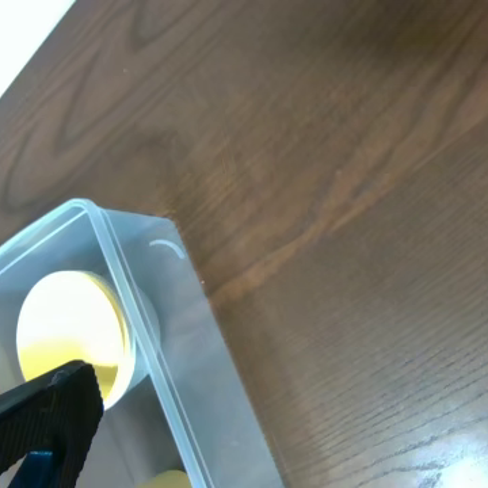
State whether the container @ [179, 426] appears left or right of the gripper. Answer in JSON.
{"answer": "left"}
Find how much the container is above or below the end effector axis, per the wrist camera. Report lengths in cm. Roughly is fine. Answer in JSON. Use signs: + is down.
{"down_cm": 15}
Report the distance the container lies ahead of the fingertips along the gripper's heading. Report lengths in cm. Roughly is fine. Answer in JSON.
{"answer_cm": 13}
